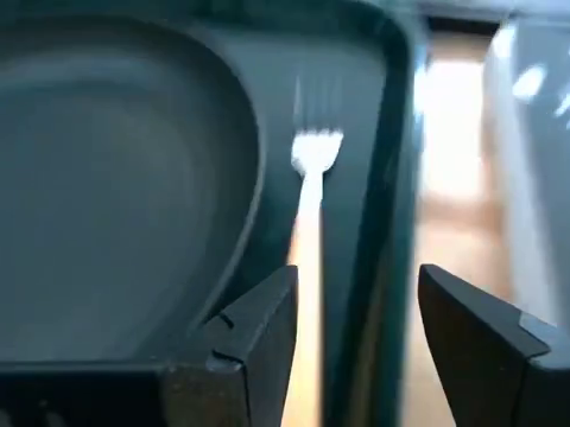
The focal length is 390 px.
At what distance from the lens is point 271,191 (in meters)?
0.18

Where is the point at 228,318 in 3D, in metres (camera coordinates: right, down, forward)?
(-0.010, 0.019, 0.072)

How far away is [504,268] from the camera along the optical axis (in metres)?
0.14

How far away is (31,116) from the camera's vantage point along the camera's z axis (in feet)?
0.73

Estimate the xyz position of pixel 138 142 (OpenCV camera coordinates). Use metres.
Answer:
(-0.075, -0.036, 0.206)

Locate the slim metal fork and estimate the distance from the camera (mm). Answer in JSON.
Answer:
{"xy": [318, 151], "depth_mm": 190}

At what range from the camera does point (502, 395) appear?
60 millimetres

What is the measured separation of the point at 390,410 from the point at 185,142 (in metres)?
0.15

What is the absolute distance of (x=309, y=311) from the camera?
0.438ft

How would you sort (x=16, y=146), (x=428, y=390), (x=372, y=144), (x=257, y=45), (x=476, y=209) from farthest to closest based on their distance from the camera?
(x=257, y=45), (x=16, y=146), (x=372, y=144), (x=476, y=209), (x=428, y=390)

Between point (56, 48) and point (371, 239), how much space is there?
210mm

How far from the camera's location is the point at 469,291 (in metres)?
0.08

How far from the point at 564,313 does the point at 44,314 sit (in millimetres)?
196

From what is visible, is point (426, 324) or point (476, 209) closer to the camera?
point (426, 324)

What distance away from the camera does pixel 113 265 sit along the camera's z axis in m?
0.17

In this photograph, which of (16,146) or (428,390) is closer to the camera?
(428,390)

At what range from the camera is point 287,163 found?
0.19 meters

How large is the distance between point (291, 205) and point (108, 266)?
0.08 meters
